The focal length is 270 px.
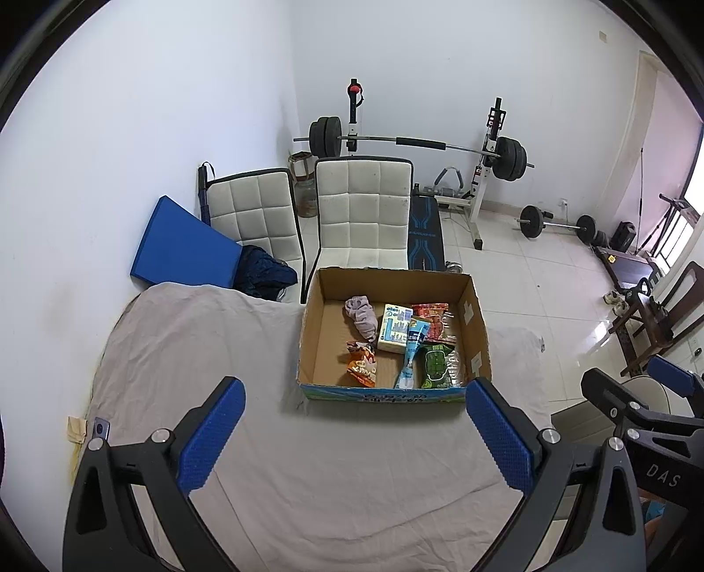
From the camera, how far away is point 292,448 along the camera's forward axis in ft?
1.416

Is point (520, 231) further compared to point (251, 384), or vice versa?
point (520, 231)

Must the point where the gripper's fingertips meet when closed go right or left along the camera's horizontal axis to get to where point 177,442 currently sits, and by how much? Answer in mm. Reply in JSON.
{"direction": "left", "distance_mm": 57}

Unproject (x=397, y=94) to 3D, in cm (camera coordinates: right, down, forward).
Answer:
(30.6, -147.0, 149.7)

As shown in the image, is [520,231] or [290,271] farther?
[520,231]

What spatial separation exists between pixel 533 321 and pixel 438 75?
180.2 centimetres

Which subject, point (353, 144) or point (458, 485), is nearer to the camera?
point (458, 485)

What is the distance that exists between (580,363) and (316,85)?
103.19 inches

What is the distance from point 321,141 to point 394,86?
707mm

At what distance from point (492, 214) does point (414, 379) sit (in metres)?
2.255

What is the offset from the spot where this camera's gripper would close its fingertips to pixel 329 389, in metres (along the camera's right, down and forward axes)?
(-0.039, 0.107, 0.282)

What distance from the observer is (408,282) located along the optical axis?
56.7 centimetres

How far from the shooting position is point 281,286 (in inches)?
41.44

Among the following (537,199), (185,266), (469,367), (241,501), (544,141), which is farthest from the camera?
(537,199)

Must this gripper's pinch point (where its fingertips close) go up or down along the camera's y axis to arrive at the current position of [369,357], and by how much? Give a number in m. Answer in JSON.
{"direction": "down", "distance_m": 0.074}

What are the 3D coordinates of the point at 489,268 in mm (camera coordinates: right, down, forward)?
(953, -222, 1720)

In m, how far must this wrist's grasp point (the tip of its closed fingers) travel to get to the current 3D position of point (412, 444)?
0.398

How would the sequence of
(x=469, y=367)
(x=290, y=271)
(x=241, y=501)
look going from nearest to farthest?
(x=241, y=501)
(x=469, y=367)
(x=290, y=271)

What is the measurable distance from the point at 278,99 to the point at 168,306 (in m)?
1.516

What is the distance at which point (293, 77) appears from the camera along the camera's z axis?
1.437 metres

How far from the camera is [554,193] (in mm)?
1853

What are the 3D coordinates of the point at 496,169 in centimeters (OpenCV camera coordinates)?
(100.3, -92.4, 155.6)

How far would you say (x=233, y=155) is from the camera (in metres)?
1.081

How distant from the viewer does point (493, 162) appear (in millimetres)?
1534

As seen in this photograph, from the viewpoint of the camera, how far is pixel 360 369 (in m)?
0.476

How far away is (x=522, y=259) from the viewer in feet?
5.879

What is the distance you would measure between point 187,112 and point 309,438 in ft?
3.698
